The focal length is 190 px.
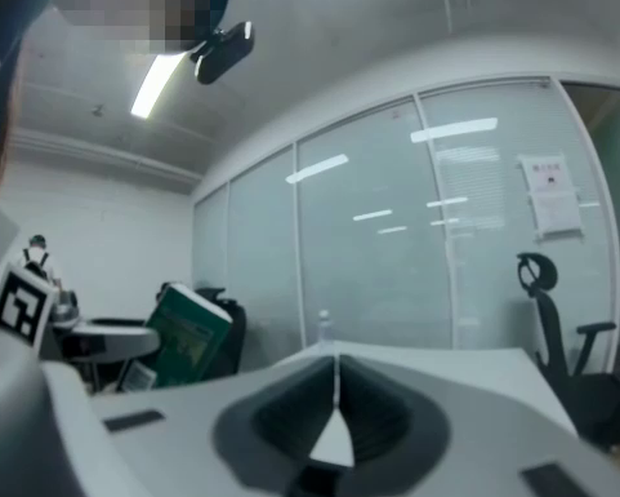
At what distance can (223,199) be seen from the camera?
96.55 inches

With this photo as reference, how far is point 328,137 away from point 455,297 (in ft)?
4.979

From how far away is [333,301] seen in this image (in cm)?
135.0

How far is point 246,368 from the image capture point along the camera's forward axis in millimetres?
1931

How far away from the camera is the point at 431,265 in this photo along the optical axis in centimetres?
97.9

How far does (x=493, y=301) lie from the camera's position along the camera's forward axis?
745mm

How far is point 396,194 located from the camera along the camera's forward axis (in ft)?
3.761

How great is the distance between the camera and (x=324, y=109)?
1.605 meters

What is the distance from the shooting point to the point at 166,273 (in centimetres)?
278.8

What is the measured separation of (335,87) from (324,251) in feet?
5.093

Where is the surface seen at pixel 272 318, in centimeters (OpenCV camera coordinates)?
(-35.0, 62.9, 171.1)

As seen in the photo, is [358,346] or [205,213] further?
[205,213]

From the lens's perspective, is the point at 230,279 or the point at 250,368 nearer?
the point at 250,368

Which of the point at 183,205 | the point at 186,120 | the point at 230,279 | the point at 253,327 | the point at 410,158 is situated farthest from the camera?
the point at 183,205

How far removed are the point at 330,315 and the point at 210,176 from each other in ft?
9.052

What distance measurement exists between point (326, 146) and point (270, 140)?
825 millimetres

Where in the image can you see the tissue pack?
(196, 334)

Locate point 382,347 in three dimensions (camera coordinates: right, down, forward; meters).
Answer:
(0.344, 0.483, 0.832)
